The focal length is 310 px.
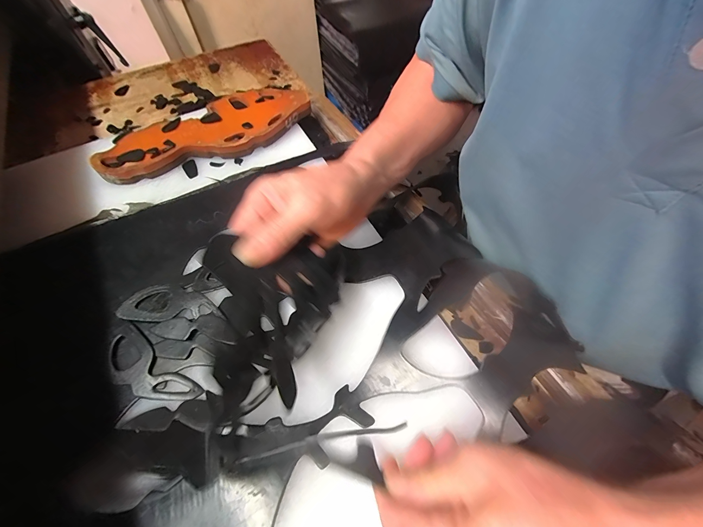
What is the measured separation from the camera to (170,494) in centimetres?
23.2

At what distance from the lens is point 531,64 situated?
0.640ft

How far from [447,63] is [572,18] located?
0.539 feet

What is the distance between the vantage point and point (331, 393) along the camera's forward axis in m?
0.270

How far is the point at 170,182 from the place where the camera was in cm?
41.6

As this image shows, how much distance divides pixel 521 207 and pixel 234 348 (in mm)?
273

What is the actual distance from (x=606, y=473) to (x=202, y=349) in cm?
40.0

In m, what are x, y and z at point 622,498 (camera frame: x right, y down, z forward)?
(0.139, 0.120, 0.158)

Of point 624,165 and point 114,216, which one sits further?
point 114,216

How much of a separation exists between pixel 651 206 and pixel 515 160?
0.087 meters

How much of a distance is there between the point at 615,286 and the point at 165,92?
0.714 meters

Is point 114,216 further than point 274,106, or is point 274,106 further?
point 274,106

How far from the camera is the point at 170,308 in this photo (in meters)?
0.312

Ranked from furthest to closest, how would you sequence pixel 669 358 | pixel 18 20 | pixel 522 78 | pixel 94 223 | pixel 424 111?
pixel 18 20
pixel 94 223
pixel 424 111
pixel 669 358
pixel 522 78

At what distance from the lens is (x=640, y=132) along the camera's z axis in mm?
148

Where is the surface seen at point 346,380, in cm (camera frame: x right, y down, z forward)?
(-0.4, 10.4, 27.4)

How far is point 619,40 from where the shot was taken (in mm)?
145

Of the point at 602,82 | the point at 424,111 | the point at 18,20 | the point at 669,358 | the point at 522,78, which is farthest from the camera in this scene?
the point at 18,20

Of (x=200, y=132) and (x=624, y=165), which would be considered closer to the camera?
(x=624, y=165)

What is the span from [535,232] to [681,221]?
0.085 meters

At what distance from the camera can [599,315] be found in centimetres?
23.5

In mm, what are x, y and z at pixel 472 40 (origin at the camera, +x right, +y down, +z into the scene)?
(104, -192, 267)

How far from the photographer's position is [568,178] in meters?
0.195
